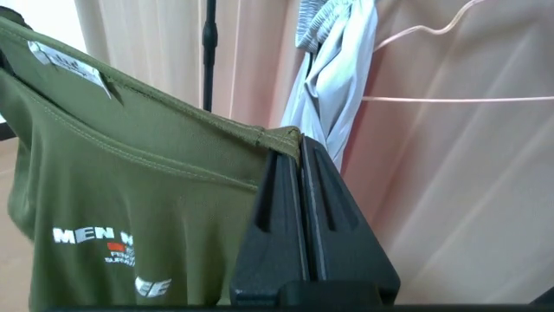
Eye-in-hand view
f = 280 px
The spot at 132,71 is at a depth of 108.4 cm.
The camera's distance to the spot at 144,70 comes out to 105.5 cm.
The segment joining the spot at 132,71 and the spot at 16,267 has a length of 78.0 cm.
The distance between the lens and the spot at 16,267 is 92.1 cm.
